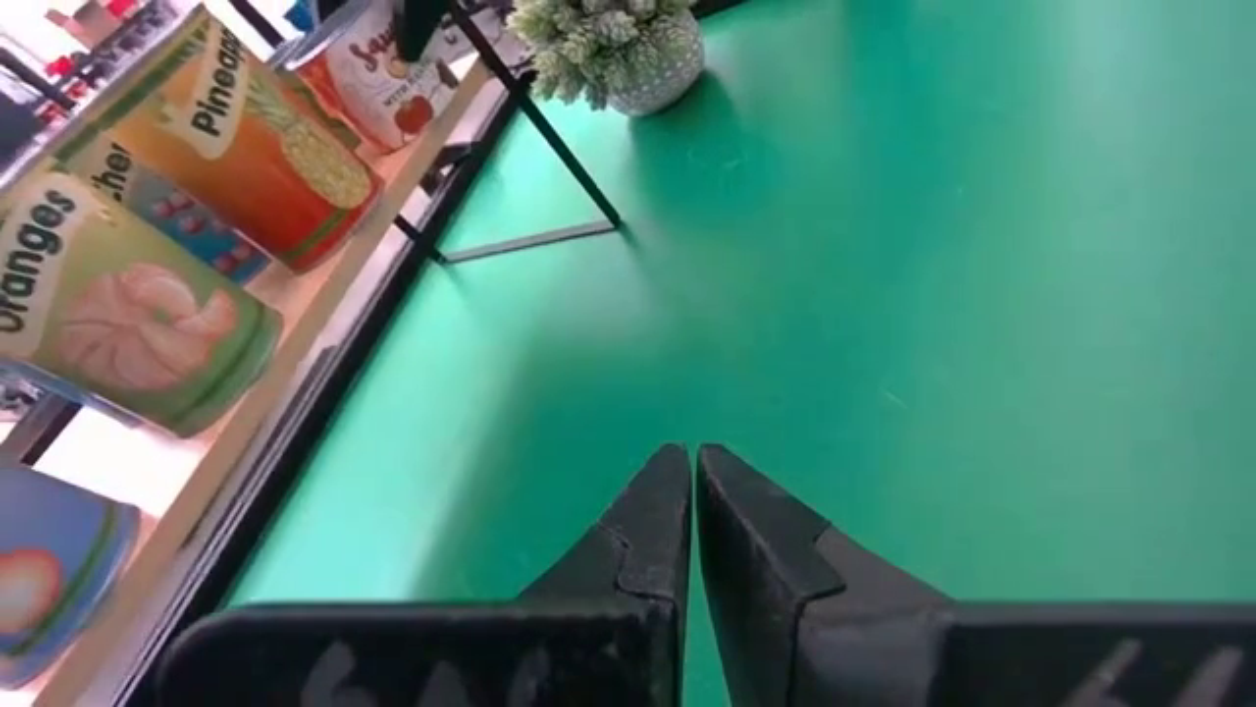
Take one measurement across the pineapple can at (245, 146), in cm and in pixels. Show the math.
Real span ≈ 5.8 cm
Edge pixels: (198, 197), (292, 96)
Span in pixels = sqrt((292 - 198)^2 + (197 - 96)^2) = 138 px
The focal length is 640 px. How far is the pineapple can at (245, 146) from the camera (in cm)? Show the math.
Depth = focal length * real span / span in pixels = 640 * 5.8 / 138 = 26.9 cm
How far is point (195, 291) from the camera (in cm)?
24.5
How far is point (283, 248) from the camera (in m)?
0.289
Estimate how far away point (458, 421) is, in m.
0.426
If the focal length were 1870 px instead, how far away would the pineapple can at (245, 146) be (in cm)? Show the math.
Depth = focal length * real span / span in pixels = 1870 * 5.8 / 138 = 78.6 cm
